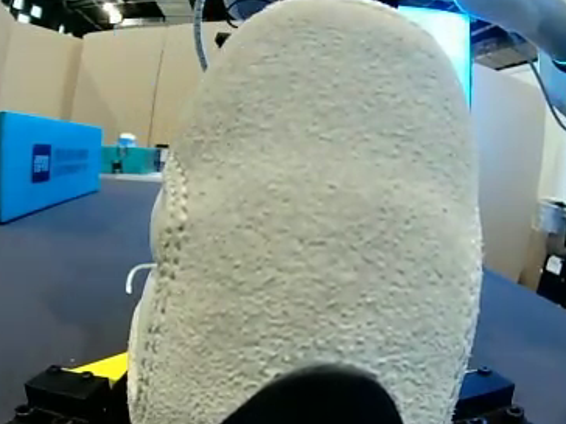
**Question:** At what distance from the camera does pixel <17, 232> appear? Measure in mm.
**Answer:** approx. 283 millimetres

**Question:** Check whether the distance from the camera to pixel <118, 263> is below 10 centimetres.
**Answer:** no

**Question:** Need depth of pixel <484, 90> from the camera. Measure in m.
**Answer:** approx. 2.126 metres

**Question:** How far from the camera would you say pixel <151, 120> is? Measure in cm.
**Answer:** approx. 229.9 centimetres

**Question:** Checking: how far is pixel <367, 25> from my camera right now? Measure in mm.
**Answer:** approx. 56 millimetres

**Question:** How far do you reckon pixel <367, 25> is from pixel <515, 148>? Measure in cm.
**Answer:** approx. 290.7 centimetres

